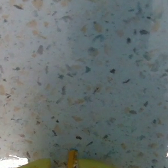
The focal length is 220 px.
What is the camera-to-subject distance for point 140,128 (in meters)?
0.086

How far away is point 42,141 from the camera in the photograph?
0.091 metres

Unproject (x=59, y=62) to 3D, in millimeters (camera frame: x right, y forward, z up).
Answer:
(-9, 81, 8)

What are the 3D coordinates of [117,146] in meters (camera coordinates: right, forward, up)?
(0.013, 0.089, -0.025)

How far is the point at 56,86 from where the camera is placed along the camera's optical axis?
0.275 feet

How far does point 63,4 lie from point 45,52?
1.8 centimetres

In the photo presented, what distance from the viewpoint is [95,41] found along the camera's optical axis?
3.08 inches

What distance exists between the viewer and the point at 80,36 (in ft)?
0.256

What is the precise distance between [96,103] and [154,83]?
0.022 m

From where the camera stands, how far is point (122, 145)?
0.089 m

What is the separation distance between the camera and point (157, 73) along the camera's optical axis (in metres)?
0.080

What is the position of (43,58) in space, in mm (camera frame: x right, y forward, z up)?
(-15, 81, 9)

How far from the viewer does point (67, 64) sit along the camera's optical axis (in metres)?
0.081

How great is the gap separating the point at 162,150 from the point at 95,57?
4.5cm

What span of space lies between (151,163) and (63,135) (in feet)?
0.119

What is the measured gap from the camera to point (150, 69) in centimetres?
7.9

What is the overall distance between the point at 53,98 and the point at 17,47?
2.4 cm
